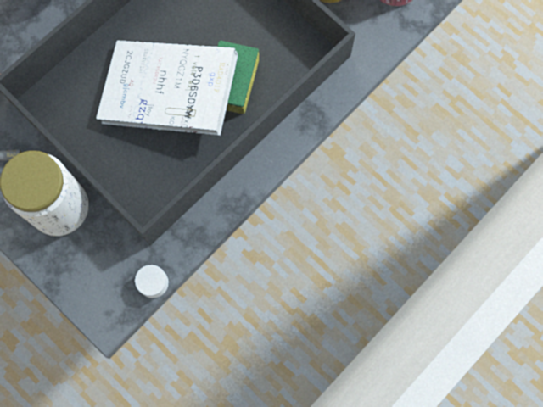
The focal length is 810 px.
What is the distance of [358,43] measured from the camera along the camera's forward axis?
1.193 meters

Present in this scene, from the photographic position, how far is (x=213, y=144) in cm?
115.2

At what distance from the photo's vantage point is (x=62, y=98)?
1170mm

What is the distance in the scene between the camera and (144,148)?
1.151 m

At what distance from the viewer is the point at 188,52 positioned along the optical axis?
3.736 feet

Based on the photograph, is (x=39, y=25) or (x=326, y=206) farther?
(x=326, y=206)

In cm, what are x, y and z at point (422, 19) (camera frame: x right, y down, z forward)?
(22.3, -27.2, 120.2)

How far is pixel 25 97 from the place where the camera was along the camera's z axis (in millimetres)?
1171

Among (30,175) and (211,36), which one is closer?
(30,175)

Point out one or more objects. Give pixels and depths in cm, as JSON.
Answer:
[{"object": "book", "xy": [168, 86], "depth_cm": 112.9}, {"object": "cap", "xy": [151, 281], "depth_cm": 108.0}]

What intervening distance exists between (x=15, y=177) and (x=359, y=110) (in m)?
1.052

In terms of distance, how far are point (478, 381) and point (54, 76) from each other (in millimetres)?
1100

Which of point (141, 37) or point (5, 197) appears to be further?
point (141, 37)

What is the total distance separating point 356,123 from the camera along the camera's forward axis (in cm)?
188.5

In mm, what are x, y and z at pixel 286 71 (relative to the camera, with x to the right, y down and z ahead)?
(22, -192, 1179)

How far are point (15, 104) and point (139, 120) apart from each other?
166mm

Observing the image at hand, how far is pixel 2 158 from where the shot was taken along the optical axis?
1139 millimetres

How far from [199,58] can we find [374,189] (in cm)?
80.7
